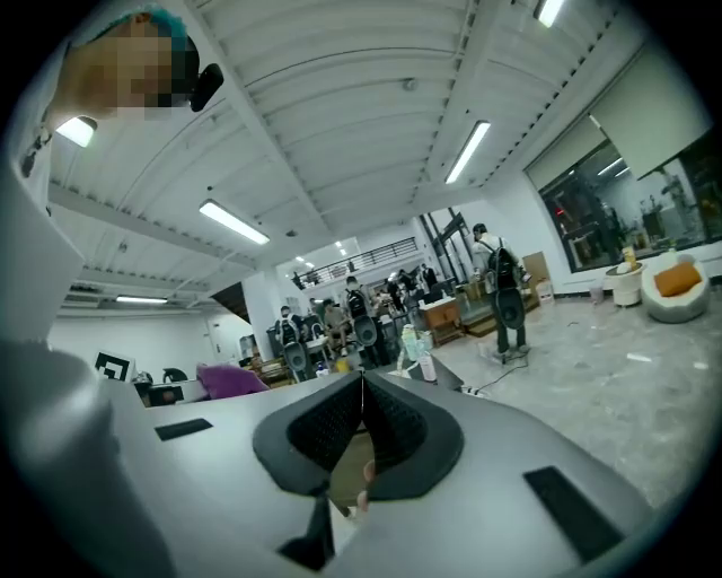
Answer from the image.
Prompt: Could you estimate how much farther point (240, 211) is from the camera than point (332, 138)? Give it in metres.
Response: 0.50 m.

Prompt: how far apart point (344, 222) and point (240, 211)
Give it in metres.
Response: 1.93 m.

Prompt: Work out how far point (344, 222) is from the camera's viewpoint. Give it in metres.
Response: 3.34 m.

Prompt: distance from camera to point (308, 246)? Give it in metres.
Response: 3.37 m.

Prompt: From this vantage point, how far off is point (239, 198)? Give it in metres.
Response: 1.69 m.

